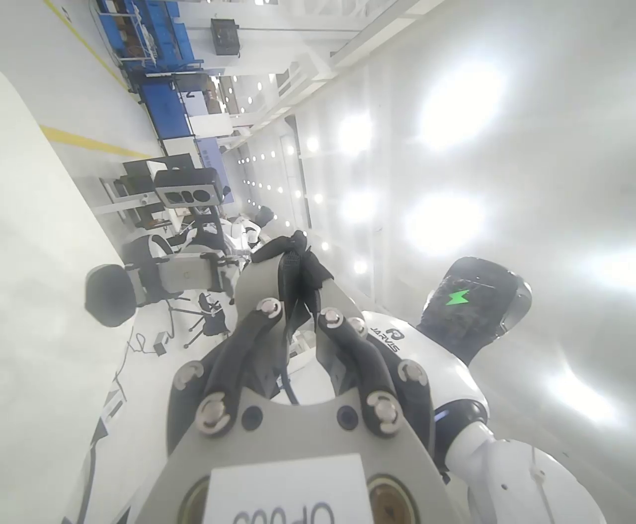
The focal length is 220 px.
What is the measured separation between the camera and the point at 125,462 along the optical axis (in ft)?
4.407

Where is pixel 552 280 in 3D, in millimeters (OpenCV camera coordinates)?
(3235, 260, 2909)

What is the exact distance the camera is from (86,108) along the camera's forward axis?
2456mm

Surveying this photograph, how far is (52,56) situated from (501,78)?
4.991m

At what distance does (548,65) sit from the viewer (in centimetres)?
251.6

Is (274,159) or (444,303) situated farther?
(274,159)

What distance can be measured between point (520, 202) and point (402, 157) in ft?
6.599

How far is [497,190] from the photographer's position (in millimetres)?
3170

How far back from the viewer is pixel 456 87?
3.264m

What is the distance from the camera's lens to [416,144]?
13.013ft

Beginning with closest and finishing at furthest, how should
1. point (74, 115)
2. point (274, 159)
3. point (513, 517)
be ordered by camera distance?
point (513, 517)
point (74, 115)
point (274, 159)

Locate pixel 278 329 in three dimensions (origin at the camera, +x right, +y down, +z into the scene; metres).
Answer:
(-0.012, 0.029, 0.093)

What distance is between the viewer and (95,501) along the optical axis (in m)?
1.081

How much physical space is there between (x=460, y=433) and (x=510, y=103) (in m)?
4.136

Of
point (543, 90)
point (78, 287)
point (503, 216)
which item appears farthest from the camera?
point (503, 216)

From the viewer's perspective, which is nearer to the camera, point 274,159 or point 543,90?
point 543,90

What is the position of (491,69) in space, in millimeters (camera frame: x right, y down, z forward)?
(2441, -2513, 2919)

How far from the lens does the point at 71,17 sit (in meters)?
2.852

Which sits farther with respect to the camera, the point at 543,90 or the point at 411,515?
the point at 543,90

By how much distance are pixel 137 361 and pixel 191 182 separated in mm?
2237

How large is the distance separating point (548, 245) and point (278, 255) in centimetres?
418.6

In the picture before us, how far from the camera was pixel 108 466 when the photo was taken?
1221mm

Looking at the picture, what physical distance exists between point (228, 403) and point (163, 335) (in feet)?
9.538
